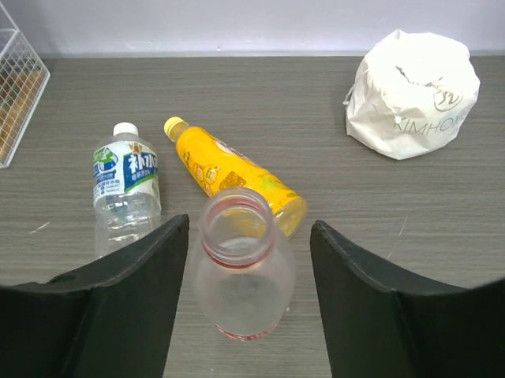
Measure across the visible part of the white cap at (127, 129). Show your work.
Physical span: about 2.8 cm
Endpoints: (114, 129), (137, 129)
Apparent span = 137 - 114 = 23 px
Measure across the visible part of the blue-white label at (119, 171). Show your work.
Physical span: about 6.6 cm
Endpoints: (94, 172), (157, 170)
Apparent span = sqrt((157 - 94)^2 + (172 - 170)^2) = 63 px
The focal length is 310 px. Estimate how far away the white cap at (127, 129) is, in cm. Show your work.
Depth = focal length * physical span / apparent span = 310 * 2.8 / 23 = 37.7 cm
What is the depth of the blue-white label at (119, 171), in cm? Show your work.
Depth = focal length * physical span / apparent span = 310 * 6.6 / 63 = 32.5 cm
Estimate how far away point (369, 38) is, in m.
0.542
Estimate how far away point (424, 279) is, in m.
0.078
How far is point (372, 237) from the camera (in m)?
0.349
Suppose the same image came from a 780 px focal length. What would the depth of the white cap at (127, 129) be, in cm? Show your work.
Depth = focal length * physical span / apparent span = 780 * 2.8 / 23 = 95.0 cm
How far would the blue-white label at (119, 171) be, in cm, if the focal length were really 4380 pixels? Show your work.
Depth = focal length * physical span / apparent span = 4380 * 6.6 / 63 = 458.9 cm
